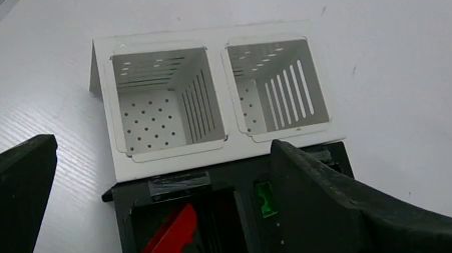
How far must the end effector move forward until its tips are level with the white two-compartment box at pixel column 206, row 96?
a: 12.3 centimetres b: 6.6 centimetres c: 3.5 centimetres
a: 12.3 centimetres
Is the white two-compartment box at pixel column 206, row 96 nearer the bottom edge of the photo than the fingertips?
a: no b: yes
a: no
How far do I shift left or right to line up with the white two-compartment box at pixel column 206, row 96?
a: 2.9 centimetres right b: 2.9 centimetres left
a: 2.9 centimetres right
